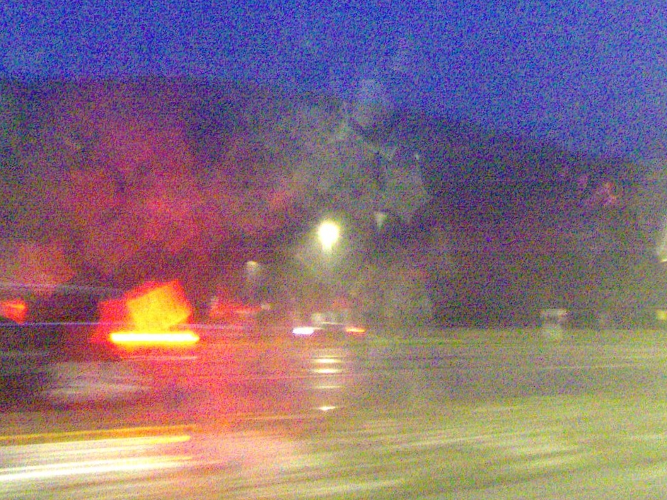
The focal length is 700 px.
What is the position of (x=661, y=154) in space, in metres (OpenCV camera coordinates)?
(15.98, -4.46, 34.17)

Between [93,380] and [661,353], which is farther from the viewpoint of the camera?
[661,353]

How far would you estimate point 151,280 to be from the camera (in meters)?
8.41

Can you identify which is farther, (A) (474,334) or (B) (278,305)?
(B) (278,305)

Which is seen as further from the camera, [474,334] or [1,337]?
[474,334]

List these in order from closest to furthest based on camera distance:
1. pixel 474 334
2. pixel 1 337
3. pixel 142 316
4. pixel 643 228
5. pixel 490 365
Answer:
pixel 1 337
pixel 142 316
pixel 490 365
pixel 474 334
pixel 643 228

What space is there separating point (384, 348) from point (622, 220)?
2036 cm

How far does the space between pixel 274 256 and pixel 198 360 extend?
60.6 m

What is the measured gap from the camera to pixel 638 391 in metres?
9.44

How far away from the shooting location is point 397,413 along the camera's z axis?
7575 millimetres

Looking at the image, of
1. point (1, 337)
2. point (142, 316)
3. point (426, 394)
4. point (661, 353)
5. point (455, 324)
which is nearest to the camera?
point (1, 337)

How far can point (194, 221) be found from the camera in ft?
28.7

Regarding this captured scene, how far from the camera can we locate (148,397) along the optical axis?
27.8 ft

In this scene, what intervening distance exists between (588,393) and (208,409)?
4863mm

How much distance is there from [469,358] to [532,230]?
5852 cm

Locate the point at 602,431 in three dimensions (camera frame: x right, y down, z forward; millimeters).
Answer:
(2619, 1705, 6710)

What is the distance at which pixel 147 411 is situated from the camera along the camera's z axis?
8272 mm

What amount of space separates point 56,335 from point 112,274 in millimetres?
975

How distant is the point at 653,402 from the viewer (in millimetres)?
8731

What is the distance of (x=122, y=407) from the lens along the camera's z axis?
8180mm

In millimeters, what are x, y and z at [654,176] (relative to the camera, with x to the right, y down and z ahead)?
(15729, -3452, 34332)

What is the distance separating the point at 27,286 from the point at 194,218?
2.10 meters

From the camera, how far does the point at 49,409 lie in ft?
25.7
